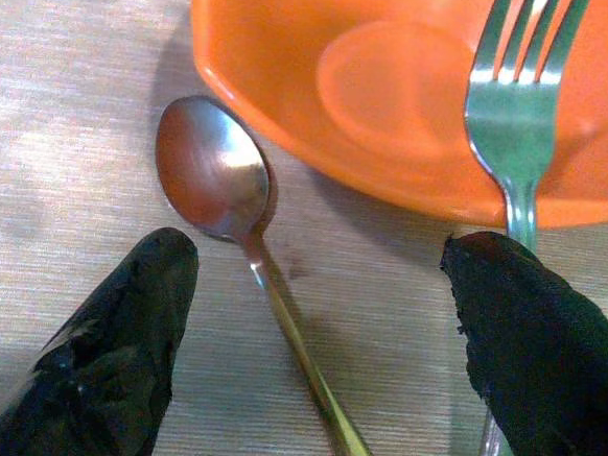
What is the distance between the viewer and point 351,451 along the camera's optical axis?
0.419 feet

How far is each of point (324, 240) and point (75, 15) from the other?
0.518 feet

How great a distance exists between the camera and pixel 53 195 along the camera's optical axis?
153mm

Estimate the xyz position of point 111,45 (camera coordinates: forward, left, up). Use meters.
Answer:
(0.187, 0.087, 0.082)

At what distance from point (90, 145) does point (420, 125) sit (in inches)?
5.27

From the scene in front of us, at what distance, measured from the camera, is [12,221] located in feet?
0.485

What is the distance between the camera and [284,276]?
0.149 m

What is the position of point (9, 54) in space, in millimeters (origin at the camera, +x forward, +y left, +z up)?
(179, 127, 75)

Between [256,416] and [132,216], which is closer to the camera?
[256,416]

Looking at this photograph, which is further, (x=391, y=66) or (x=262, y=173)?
(x=391, y=66)

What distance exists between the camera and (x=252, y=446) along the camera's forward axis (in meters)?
0.126

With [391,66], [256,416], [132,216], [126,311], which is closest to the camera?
[126,311]

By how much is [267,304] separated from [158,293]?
0.225 feet

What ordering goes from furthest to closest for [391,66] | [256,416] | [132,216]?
[391,66] > [132,216] > [256,416]

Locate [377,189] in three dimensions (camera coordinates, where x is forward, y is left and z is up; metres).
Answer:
(0.113, -0.019, 0.010)

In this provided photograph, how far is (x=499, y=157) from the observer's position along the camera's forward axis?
0.133m

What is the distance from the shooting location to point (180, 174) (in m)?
0.156

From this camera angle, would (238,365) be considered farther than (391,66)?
No

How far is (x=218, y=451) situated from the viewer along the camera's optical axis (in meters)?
0.124

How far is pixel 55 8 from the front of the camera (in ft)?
0.633

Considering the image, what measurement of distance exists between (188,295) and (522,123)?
11.6cm

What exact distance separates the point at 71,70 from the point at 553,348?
198mm

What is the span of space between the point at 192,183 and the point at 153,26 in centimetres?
9.2
